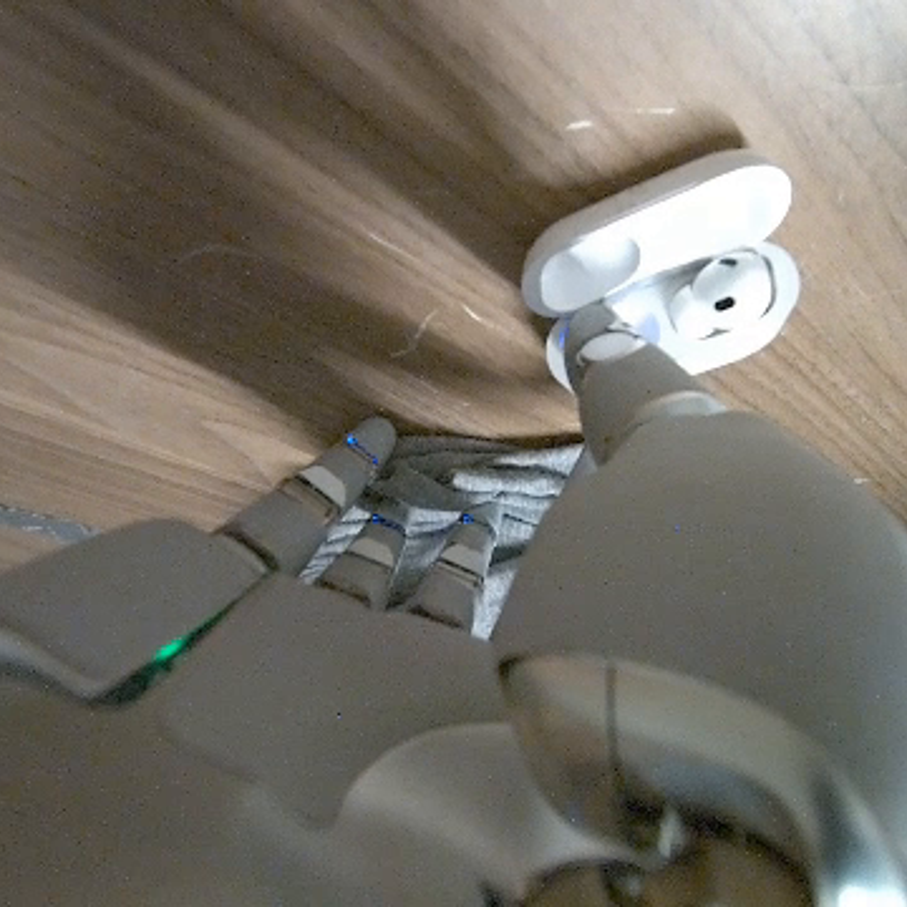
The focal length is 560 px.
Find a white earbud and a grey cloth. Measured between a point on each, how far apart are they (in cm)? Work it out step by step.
White earbud: pixel (729, 293), depth ≈ 13.3 cm
Grey cloth: pixel (449, 474), depth ≈ 18.3 cm
Difference across the image ≈ 7.9 cm
Depth difference = 18.3 − 13.3 = 5.0 cm
Straight-line distance = √(difference across the image² + depth difference²) = √(7.9² + 5.0²) = 9.3 cm
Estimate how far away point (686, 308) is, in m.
0.136
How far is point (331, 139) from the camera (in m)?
0.115
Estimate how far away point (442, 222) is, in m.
0.128
